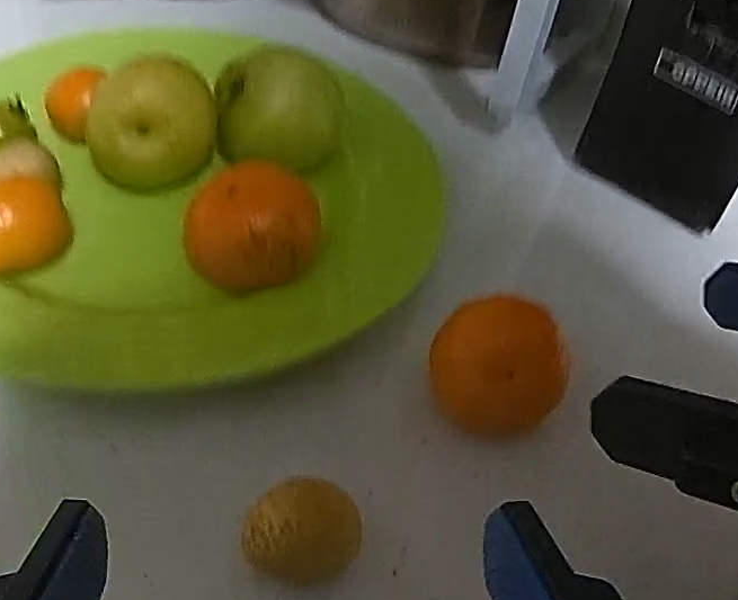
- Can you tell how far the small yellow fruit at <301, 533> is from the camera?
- About 15.2 centimeters.
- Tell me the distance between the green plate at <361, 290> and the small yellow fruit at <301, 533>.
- About 8.6 centimeters.
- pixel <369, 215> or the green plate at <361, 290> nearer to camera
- The green plate at <361, 290>.
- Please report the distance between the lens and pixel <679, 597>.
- About 17.8 centimeters.
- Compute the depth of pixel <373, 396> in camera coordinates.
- About 20.9 centimeters.
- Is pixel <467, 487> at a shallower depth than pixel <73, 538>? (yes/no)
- No.
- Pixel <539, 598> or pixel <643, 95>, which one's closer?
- Pixel <539, 598>.
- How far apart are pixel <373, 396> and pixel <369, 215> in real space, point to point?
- About 7.3 centimeters.
